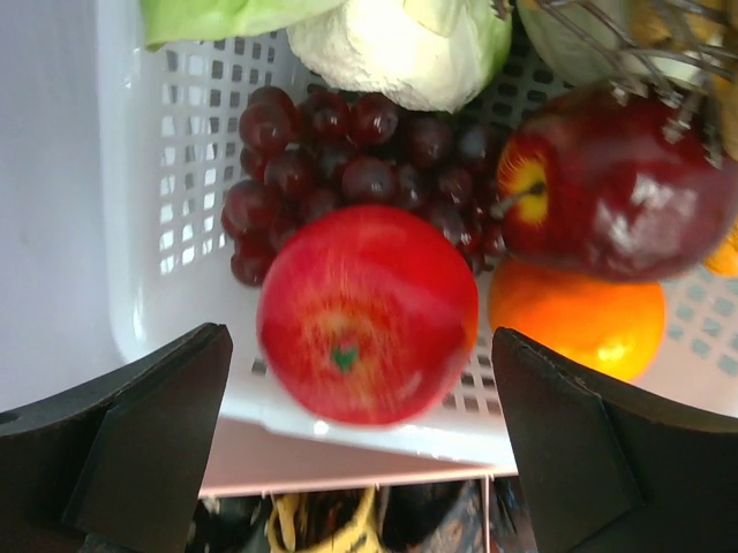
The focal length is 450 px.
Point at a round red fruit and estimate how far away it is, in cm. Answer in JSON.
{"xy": [367, 328], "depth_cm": 13.1}
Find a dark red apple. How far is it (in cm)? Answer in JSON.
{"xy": [611, 184], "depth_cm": 13.2}
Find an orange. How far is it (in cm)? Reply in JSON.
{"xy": [577, 323], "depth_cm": 18.8}
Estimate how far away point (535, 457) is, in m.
0.112
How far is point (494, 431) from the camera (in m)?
0.189
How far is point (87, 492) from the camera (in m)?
0.073
